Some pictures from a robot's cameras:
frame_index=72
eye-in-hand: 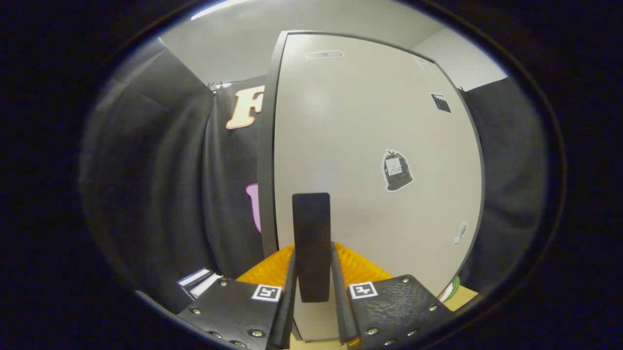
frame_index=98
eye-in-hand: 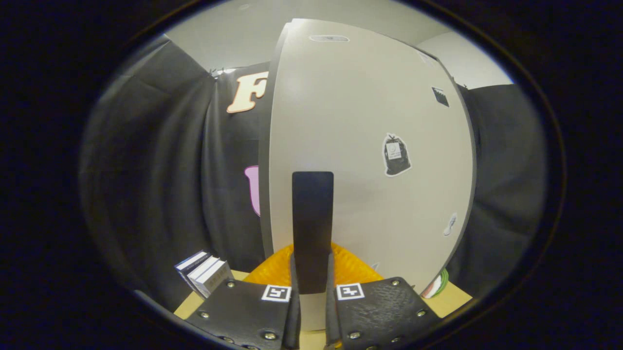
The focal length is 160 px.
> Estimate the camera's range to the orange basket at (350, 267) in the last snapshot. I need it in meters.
about 0.093m
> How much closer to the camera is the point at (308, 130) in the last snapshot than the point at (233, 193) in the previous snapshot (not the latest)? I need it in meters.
0.473m
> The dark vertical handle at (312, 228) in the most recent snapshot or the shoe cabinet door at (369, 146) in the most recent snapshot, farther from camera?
the shoe cabinet door
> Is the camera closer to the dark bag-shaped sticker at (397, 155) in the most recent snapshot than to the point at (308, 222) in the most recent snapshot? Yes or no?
no
